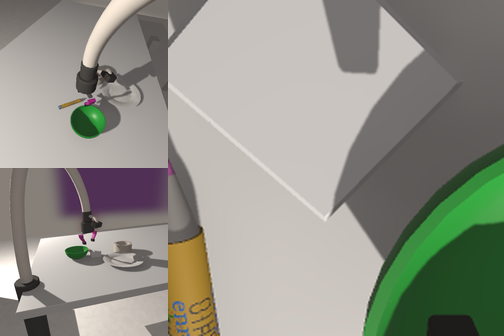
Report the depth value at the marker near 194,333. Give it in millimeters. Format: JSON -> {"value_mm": 169}
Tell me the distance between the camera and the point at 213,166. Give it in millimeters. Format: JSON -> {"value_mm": 170}
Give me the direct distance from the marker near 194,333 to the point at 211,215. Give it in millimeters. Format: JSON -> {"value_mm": 36}
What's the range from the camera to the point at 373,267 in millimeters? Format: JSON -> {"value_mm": 179}
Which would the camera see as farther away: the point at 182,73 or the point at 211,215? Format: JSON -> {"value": "point at 211,215"}
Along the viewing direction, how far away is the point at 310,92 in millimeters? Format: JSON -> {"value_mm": 129}
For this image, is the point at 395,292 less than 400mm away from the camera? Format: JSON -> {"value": true}
